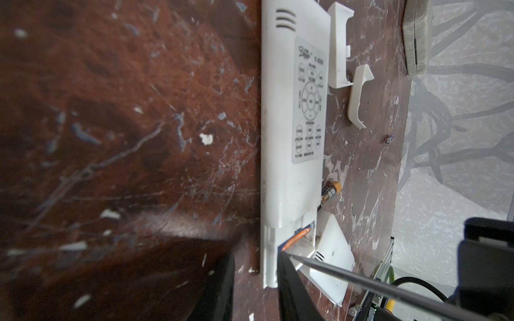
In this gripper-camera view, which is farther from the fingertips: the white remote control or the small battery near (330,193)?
small battery
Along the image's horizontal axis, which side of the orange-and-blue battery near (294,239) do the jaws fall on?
left
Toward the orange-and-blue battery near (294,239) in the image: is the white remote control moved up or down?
down
